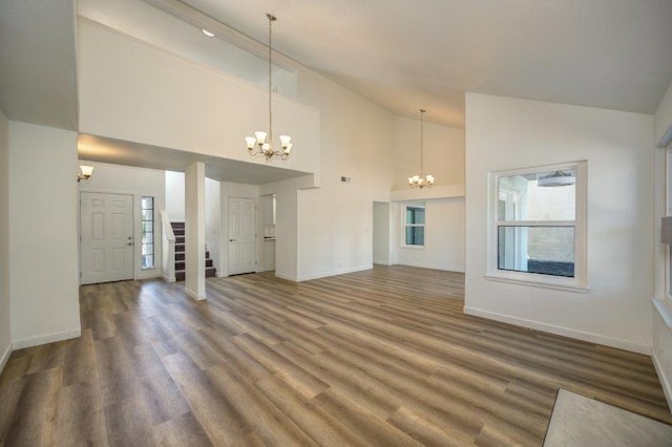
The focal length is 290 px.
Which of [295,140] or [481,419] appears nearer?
[481,419]

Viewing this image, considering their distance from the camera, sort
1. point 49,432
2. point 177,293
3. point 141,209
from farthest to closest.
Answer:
1. point 141,209
2. point 177,293
3. point 49,432

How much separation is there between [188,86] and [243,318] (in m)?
3.59

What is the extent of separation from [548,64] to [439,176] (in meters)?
5.78

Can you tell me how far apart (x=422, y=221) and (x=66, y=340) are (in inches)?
324

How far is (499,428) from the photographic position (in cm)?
191

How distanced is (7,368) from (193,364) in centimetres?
175

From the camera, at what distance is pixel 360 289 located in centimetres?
593

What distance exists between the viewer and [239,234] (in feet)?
25.2

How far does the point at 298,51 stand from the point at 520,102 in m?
3.91

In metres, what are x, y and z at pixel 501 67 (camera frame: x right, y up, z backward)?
(1.84, 1.73, -3.17)

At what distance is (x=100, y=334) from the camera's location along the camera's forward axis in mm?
3543

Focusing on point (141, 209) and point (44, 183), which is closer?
point (44, 183)

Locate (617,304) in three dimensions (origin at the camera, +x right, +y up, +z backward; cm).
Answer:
(309, -89, -312)

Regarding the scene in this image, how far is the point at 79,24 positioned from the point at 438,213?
8.22 meters

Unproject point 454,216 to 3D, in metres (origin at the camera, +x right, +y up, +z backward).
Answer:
(3.38, 0.20, -8.16)

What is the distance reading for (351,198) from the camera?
789 centimetres

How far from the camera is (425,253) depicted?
8766mm

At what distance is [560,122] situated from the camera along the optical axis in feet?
11.3

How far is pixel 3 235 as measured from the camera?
9.48 ft

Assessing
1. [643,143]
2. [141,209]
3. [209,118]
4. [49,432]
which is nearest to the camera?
[49,432]

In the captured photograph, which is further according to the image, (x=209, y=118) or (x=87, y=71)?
(x=209, y=118)

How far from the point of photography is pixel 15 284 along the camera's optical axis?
3.14 m
